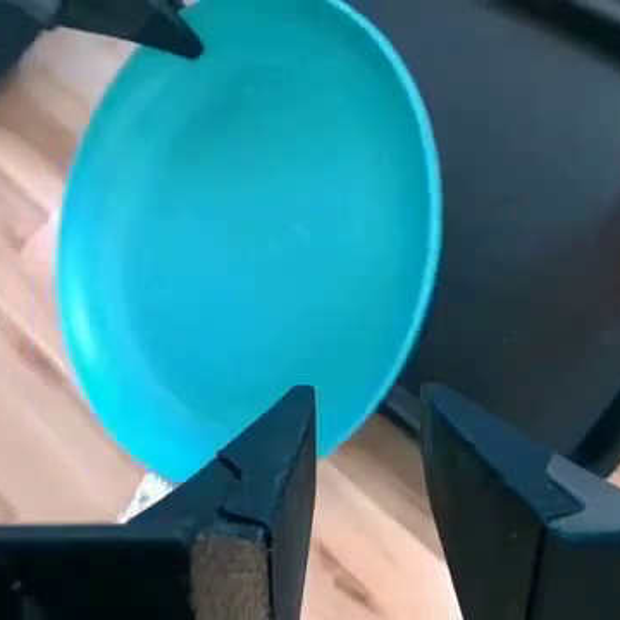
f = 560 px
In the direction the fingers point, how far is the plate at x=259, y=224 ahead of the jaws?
217 millimetres

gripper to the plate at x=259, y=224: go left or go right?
Left

